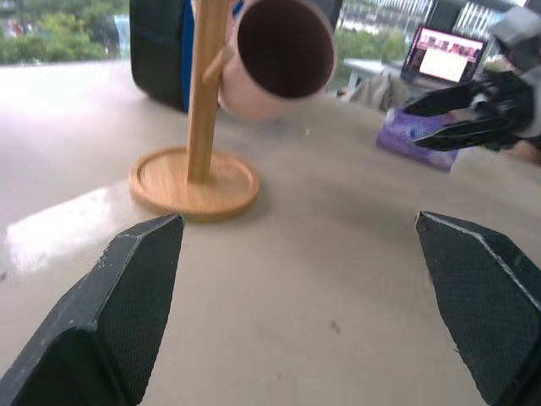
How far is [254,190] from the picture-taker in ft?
1.024

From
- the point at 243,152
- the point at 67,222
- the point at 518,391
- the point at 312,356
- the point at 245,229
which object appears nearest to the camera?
the point at 518,391

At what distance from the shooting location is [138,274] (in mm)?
70

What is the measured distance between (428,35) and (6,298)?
1.391m

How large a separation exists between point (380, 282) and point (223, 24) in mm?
216

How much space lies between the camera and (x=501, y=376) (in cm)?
6.4

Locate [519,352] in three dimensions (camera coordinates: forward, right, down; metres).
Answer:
(0.061, 0.046, 0.028)

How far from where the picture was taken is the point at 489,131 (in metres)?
0.312

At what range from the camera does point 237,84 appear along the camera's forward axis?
0.229 m

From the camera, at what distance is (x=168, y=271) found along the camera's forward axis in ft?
0.285

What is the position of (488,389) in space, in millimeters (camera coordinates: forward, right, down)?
(68, 45, 39)

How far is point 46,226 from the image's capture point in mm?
229

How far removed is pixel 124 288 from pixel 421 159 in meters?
0.510

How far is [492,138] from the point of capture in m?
0.317

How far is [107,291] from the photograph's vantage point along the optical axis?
61mm

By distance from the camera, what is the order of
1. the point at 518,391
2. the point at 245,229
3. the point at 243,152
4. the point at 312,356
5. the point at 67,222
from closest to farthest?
the point at 518,391, the point at 312,356, the point at 67,222, the point at 245,229, the point at 243,152

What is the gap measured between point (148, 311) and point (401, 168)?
456 millimetres

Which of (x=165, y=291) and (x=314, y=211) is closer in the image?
(x=165, y=291)

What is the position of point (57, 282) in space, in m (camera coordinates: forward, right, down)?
(0.192, -0.126, 0.046)

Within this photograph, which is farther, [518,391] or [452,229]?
[452,229]

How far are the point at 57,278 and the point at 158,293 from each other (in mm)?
155

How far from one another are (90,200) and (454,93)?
357 millimetres

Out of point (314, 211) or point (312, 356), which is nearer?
point (312, 356)
